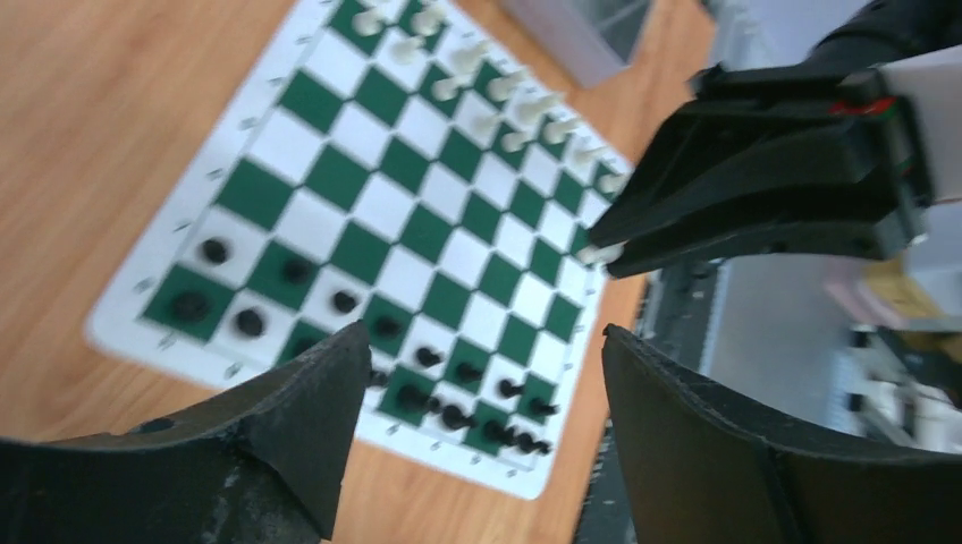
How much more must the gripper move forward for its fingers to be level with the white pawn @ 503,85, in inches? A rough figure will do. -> 12
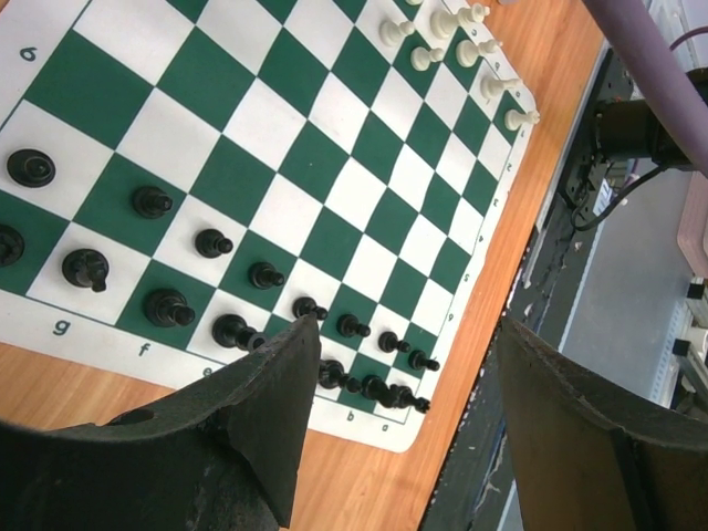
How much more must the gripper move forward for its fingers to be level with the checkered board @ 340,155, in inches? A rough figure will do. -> 7
